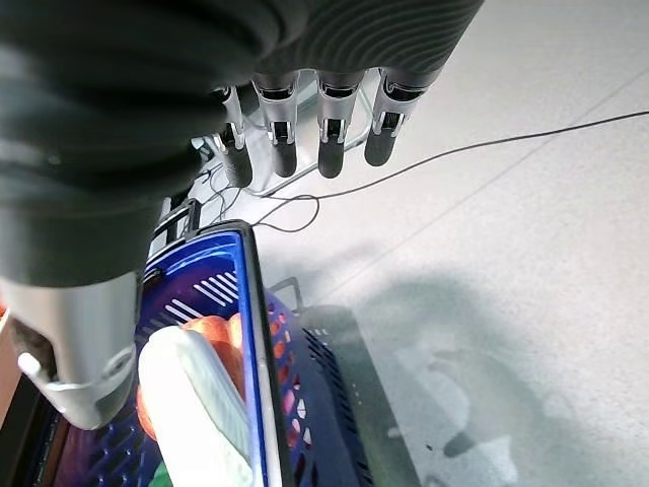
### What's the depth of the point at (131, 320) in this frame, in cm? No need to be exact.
8 cm

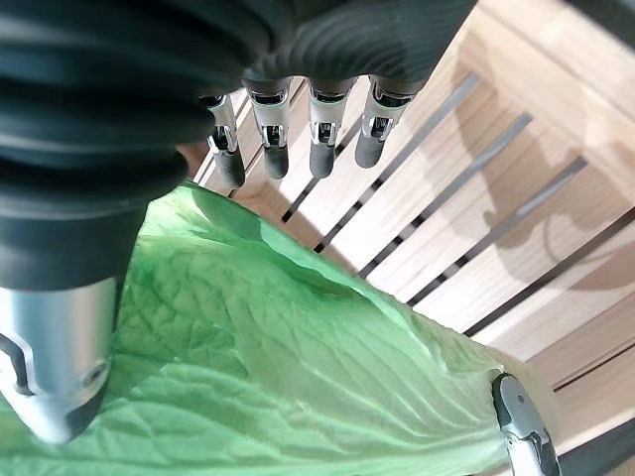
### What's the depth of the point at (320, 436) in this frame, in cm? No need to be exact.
10 cm

